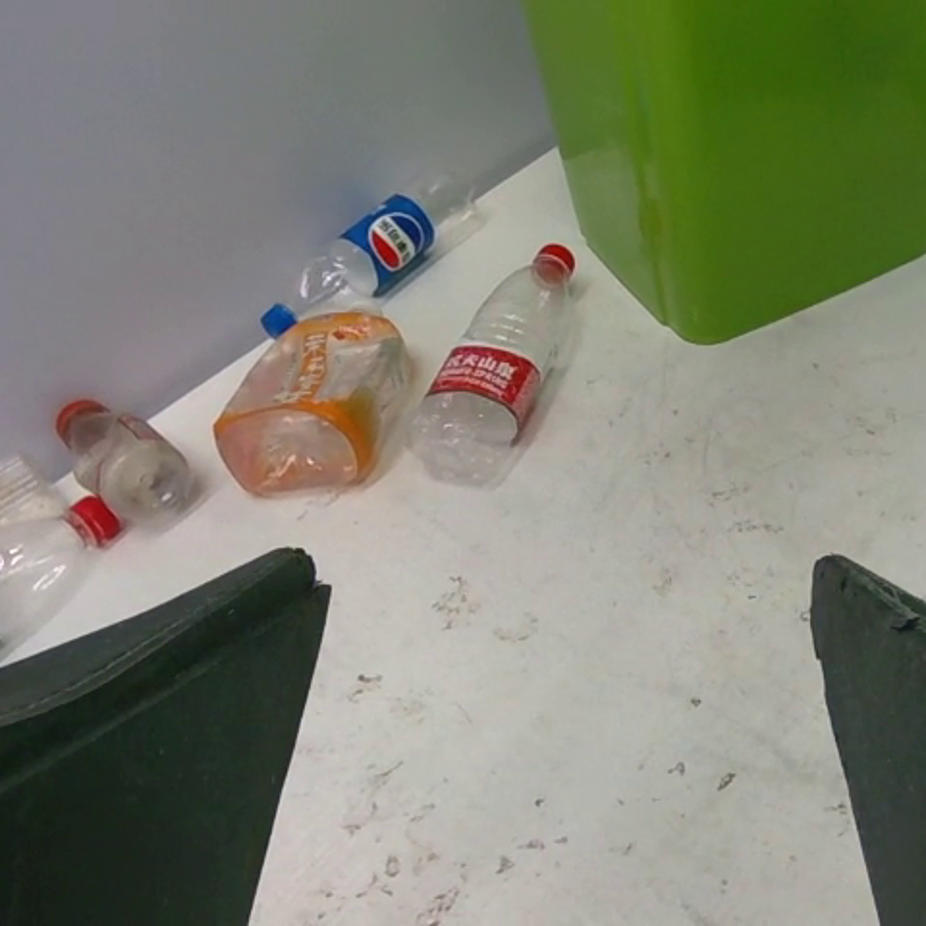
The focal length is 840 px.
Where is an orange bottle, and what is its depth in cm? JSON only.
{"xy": [307, 415], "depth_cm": 54.2}
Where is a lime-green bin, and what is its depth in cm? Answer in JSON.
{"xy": [755, 114], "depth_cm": 50.6}
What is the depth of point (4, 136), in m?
0.541
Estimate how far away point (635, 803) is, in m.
0.403
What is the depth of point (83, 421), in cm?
63.5
